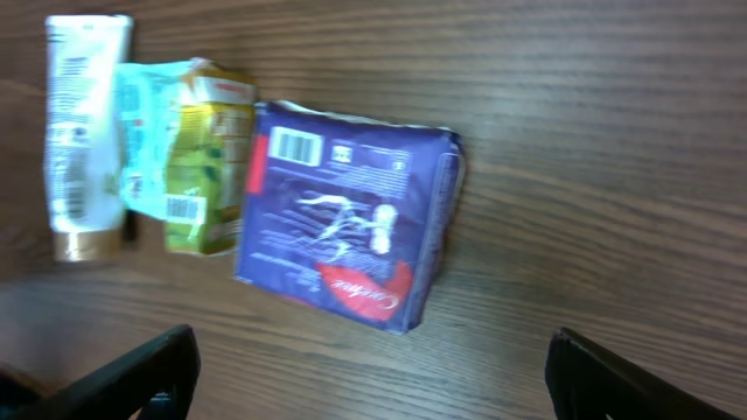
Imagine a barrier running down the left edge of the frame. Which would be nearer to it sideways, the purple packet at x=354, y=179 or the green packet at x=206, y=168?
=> the green packet
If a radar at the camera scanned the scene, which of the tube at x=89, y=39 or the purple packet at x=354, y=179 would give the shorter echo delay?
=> the purple packet
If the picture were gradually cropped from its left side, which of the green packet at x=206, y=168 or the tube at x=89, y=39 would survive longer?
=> the green packet
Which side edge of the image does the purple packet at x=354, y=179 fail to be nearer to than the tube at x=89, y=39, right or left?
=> left
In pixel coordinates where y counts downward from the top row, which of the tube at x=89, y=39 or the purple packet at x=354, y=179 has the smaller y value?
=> the tube
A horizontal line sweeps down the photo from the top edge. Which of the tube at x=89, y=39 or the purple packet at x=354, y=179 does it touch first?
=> the tube
